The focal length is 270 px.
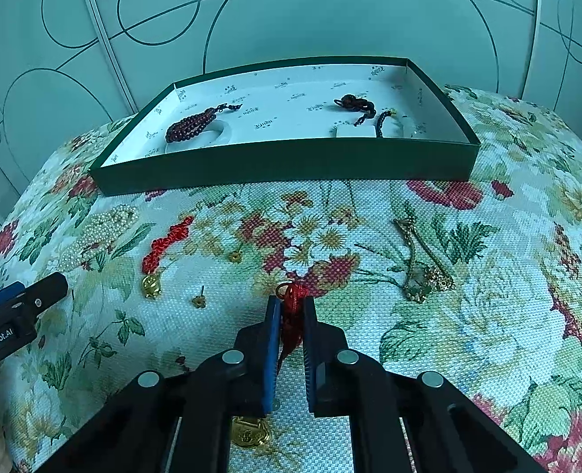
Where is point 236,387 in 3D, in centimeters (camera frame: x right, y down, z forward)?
(-1.6, 4.5, 7.1)

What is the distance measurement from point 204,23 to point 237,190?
31.3cm

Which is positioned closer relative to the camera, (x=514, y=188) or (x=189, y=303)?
(x=189, y=303)

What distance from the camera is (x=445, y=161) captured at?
16.4cm

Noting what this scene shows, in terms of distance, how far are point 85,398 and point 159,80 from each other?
465mm

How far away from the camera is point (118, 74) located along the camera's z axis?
1.147ft

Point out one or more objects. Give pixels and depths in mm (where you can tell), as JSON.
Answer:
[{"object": "gold ring", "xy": [234, 257]}, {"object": "floral cloth", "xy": [512, 261], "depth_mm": 130}, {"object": "small gold earring", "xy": [199, 301], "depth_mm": 144}, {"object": "dark bead bracelet", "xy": [192, 126]}, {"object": "bronze chain pendant", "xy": [421, 271]}, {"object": "green tray", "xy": [283, 164], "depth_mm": 186}]

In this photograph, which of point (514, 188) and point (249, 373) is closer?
point (249, 373)

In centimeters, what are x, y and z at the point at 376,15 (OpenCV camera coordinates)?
(12.0, -31.1, 27.4)

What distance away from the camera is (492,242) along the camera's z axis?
14.1 centimetres

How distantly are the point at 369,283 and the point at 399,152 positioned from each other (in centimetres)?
9.0

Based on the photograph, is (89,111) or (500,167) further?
(89,111)

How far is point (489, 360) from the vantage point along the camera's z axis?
100mm

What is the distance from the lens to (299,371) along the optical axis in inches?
4.55

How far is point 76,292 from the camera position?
0.161m

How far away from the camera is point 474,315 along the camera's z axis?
0.381 feet

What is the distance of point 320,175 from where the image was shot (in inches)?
7.53

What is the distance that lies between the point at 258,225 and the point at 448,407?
147mm
